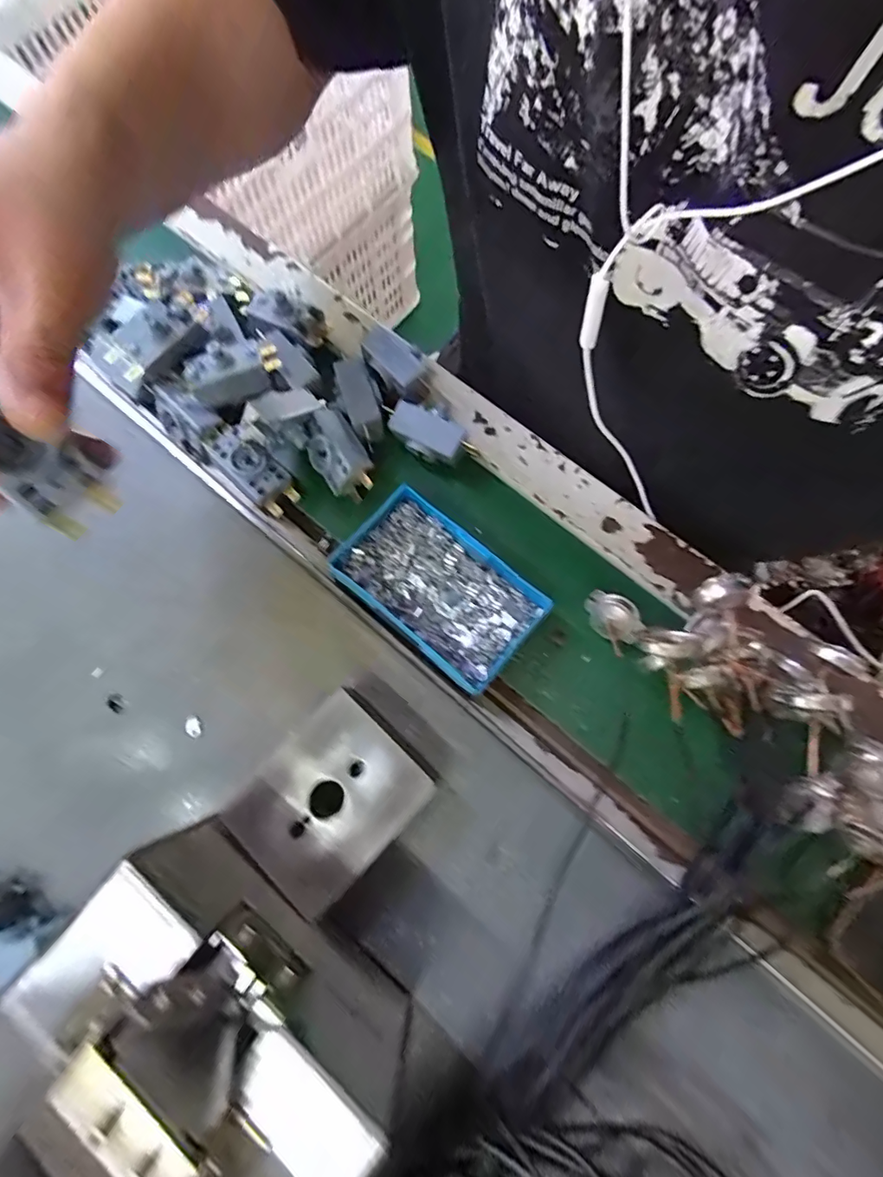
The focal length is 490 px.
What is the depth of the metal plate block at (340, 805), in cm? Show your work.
Edges: (391, 734), (259, 871)
Real size ≈ 9.2 cm
Apparent size = √((391 - 259)² + (871 - 734)²) = 190 px
Depth = focal length × real size / apparent size = 490 × 9.2 / 190 = 23.7 cm
